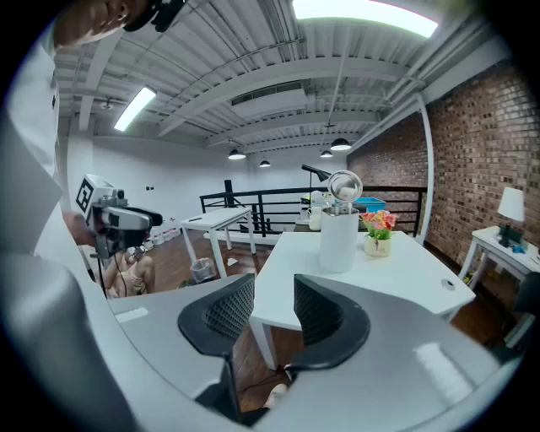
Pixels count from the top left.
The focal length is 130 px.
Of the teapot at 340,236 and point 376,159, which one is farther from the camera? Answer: Point 376,159, I'd say.
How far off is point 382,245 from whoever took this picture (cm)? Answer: It's roughly 43.3 cm from the lens.
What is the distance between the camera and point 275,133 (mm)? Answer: Roughly 4626 mm from the viewpoint.
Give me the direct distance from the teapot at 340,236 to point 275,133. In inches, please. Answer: Roughly 212.0 in.
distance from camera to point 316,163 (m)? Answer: I'd estimate 5.803 m.
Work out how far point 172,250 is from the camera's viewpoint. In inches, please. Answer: I'd estimate 91.0 in.
